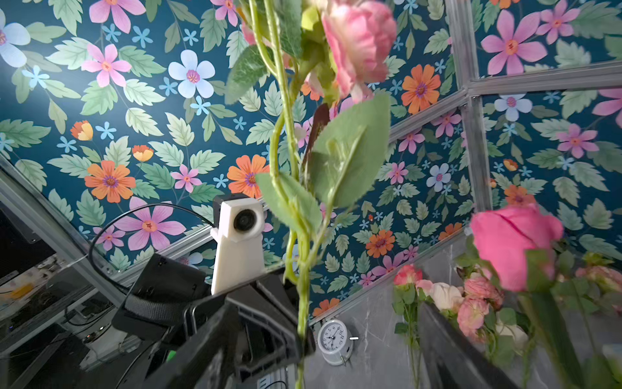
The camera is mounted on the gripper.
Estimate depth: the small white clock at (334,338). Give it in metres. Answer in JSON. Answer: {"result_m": 0.553}
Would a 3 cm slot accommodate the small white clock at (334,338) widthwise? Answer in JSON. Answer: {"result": false}
